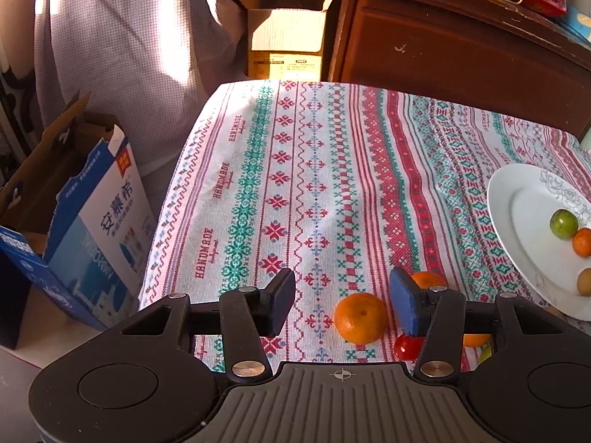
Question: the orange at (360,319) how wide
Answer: For the orange at (360,319), the width is 1.3in.

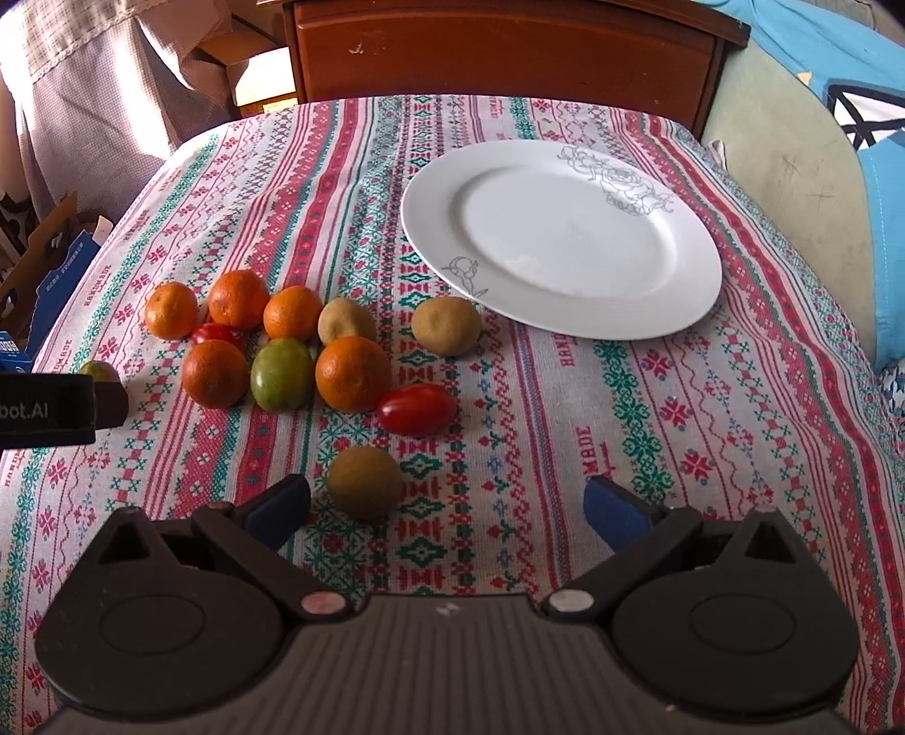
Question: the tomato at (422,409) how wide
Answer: For the tomato at (422,409), the width is 0.8in.

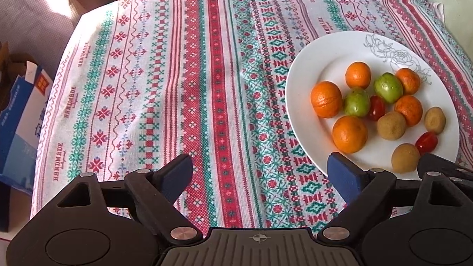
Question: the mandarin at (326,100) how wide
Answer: For the mandarin at (326,100), the width is 1.1in.

